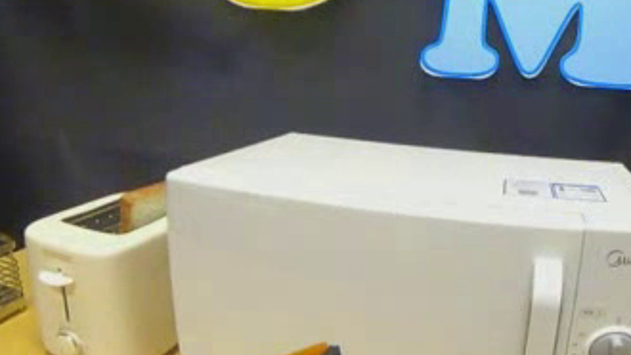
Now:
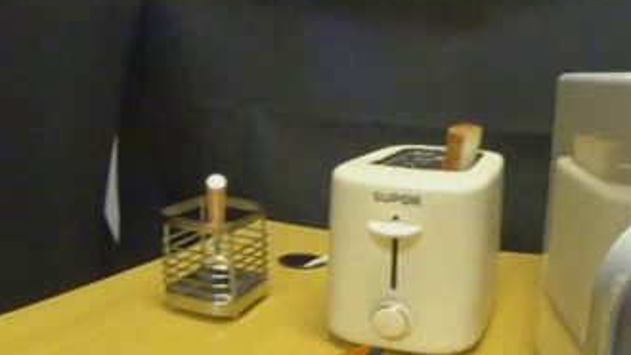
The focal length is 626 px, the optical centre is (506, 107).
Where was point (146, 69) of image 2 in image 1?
out of view
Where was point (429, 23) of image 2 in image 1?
[198, 63]
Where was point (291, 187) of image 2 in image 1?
hidden
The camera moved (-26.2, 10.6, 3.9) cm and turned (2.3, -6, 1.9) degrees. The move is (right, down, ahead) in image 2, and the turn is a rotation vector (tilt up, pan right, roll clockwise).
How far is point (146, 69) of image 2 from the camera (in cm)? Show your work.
Match in image 1: out of view, so can't triangulate
Depth ~ 83.7 cm
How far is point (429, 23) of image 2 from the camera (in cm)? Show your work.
Match in image 1: (198, 63)
Lens distortion: too large to triangulate
Depth ~ 86.2 cm
